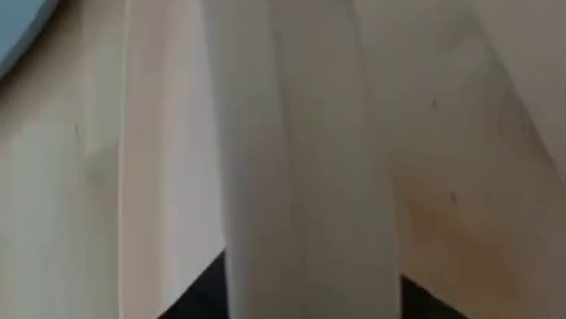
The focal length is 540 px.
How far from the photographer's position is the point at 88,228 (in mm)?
238

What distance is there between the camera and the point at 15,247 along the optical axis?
256 mm

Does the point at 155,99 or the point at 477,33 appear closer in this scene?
the point at 477,33

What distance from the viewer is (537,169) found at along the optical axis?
0.164 m

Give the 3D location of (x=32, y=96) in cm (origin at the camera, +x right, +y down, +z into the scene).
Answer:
(-14.3, -3.6, 29.5)

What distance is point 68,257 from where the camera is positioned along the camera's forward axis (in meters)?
0.237

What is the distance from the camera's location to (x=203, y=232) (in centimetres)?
20.1

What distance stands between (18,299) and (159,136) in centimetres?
10.7

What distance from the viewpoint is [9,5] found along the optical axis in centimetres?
33.0

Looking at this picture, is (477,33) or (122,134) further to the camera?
(122,134)

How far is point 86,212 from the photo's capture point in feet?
0.793

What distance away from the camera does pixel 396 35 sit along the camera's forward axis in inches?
7.94

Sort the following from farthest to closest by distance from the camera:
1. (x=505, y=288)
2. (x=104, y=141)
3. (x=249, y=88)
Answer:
(x=104, y=141), (x=505, y=288), (x=249, y=88)

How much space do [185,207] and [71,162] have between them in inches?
3.43

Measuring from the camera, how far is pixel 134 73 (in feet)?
0.765

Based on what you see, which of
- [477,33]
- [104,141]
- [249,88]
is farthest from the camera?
[104,141]

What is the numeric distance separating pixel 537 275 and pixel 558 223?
0.052 feet

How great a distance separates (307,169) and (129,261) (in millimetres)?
179

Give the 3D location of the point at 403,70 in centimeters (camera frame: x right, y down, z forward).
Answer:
(4.3, -3.2, 19.5)

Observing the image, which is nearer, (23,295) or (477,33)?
(477,33)

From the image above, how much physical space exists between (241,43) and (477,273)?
129mm

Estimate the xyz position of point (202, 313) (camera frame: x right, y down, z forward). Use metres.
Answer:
(-0.011, 0.020, 0.068)

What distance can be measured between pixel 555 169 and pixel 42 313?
0.695 feet
